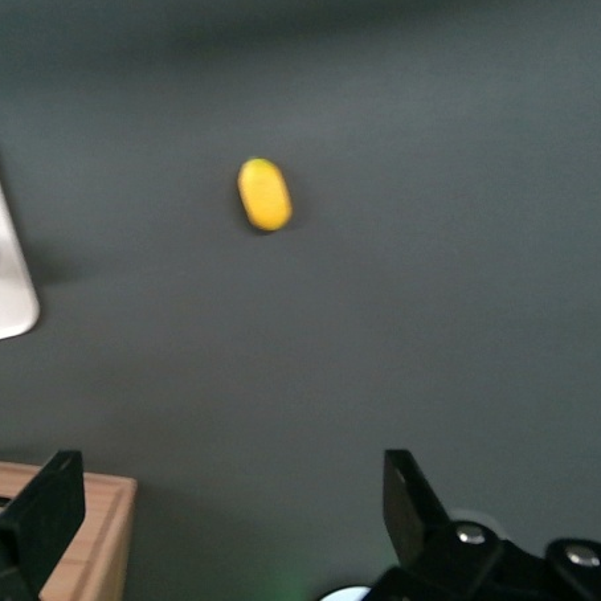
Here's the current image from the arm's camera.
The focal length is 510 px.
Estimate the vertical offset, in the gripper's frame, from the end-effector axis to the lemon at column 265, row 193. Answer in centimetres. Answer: It's 10.0 centimetres up in the gripper's frame.
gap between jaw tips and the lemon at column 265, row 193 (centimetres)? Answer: Around 44.2 centimetres, I'd say.
